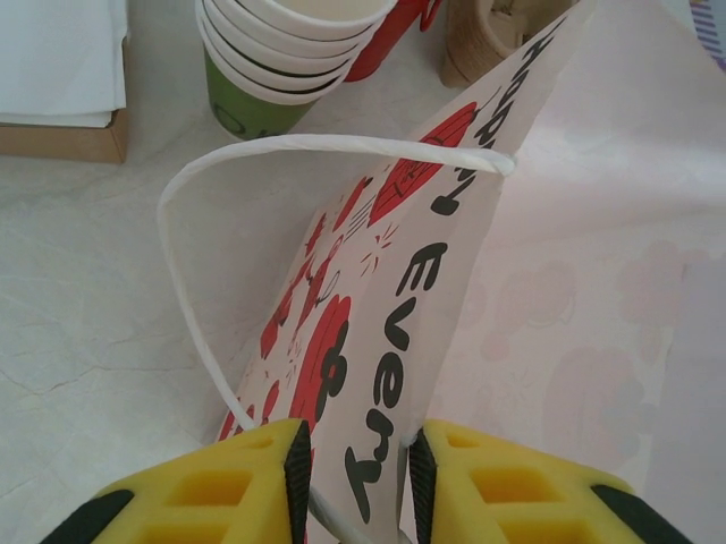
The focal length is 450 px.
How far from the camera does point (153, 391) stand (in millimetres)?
300

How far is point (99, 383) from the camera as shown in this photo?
11.39 inches

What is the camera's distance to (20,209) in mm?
283

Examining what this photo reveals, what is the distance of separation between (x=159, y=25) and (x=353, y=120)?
6.35 inches

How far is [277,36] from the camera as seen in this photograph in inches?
7.66

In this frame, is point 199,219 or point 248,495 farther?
point 199,219

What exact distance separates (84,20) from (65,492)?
0.933 ft

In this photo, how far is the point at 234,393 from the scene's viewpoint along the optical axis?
31.3 cm

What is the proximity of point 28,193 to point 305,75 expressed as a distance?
20.1 cm

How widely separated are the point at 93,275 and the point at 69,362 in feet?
0.188

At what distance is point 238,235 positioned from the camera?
0.332m

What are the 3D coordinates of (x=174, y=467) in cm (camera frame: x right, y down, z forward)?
(-2.8, 3.0, 6.9)

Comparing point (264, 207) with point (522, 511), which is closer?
point (522, 511)

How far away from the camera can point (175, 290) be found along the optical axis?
1.022 ft

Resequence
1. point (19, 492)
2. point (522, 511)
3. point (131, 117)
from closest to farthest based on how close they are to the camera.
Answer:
point (522, 511) < point (19, 492) < point (131, 117)

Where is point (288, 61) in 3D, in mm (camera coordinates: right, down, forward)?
(-33, -102, 213)

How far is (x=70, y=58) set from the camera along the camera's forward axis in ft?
0.810

